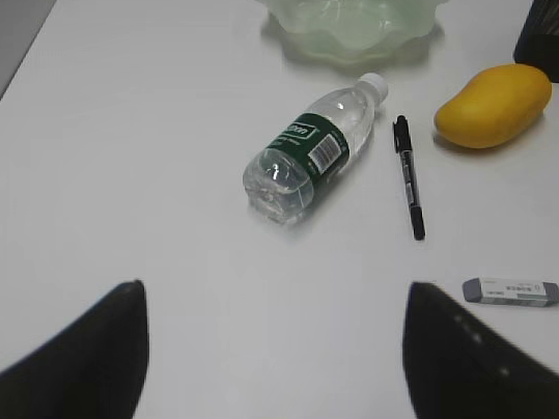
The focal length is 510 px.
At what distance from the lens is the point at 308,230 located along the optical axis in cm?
42.4

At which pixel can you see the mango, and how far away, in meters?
(491, 105), 0.443 meters

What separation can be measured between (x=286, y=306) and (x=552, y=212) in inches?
9.27

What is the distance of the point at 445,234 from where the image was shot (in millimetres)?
419

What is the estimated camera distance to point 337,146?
0.418 metres

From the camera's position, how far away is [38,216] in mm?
437

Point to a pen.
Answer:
(408, 177)

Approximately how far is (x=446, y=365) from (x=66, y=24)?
2.159 ft

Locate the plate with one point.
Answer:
(351, 3)

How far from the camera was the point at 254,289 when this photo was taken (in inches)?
15.40

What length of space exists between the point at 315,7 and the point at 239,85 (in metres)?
0.172

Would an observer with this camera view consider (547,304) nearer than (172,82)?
Yes

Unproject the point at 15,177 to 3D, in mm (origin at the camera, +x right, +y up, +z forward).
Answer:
(-244, 29, 465)

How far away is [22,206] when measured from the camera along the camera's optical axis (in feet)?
1.458

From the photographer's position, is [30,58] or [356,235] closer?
[356,235]

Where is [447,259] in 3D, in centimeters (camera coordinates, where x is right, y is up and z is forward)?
(13.0, -3.9, 40.5)

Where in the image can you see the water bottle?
(312,147)

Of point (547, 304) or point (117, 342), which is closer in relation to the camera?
point (117, 342)

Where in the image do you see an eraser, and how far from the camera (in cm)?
(512,290), 37.8 cm

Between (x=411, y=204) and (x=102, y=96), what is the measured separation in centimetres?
33.8

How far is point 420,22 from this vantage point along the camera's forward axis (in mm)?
565

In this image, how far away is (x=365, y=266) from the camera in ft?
1.320
